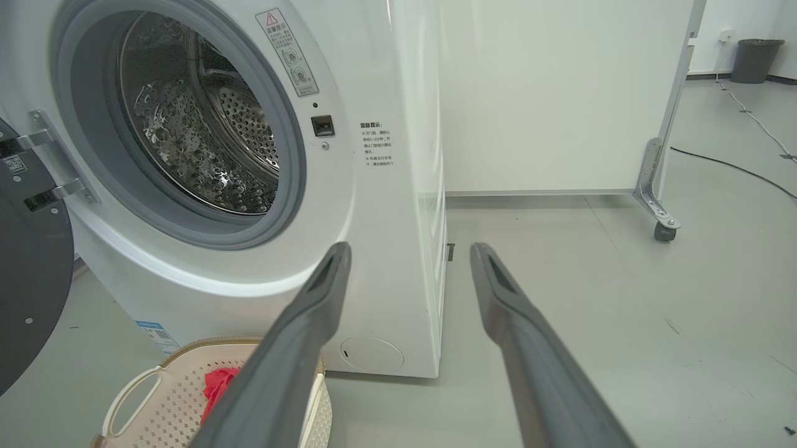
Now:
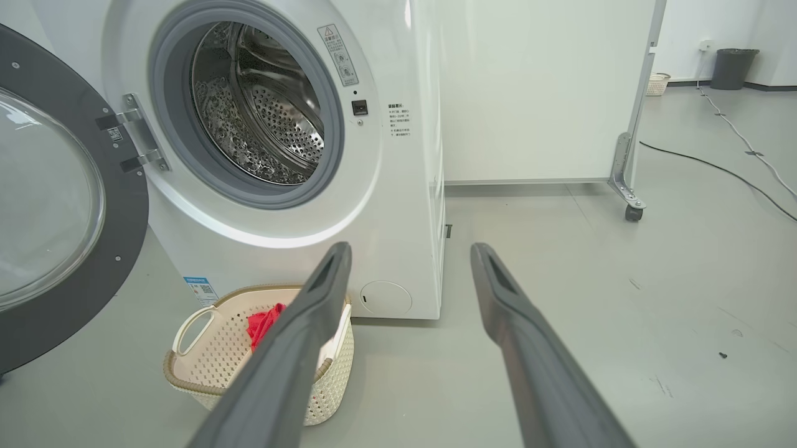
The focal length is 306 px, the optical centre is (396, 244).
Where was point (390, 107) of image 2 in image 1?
[363, 127]
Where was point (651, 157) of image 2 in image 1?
[676, 162]
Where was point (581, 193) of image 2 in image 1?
[601, 206]
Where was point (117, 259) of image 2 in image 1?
[28, 321]
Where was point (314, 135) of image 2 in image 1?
hidden
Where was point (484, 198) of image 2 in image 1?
[490, 210]
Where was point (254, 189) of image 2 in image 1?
[205, 223]
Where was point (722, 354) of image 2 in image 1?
[786, 429]
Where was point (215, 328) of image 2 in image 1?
[163, 392]
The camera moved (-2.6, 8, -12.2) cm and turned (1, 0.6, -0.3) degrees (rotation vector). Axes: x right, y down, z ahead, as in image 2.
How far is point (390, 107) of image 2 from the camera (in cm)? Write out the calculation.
Same point in image 1: (363, 127)
Lens distortion: small
Without the rotation = (363, 127) rotated by (-1, -0.6, 0.3) degrees = (361, 133)
Parallax in x = 361 − 390 = -29 px
Pixels from centre = 361 − 396 = -35 px
Depth = (focal length × move right − pixels from centre × move ahead) ÷ parallax = (306 × (-2.6) − (-35) × (-12.2)) ÷ (-29) = (-795.6 − 427) ÷ (-29) = -1222.6 ÷ (-29) = 42.2 cm
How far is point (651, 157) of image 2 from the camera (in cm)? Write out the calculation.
Same point in image 1: (676, 162)
Lens distortion: too large to triangulate
Estimated depth ≈ 128.8 cm
